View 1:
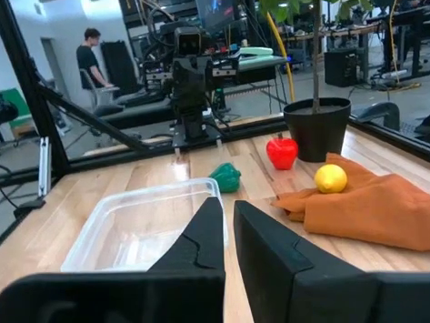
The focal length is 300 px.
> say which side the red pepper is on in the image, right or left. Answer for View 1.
right
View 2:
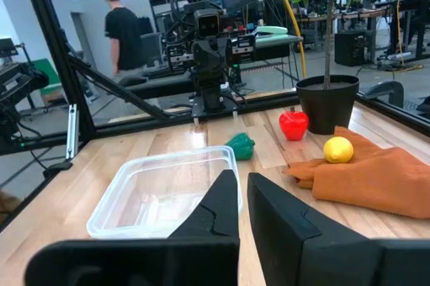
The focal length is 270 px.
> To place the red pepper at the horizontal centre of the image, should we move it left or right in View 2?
left
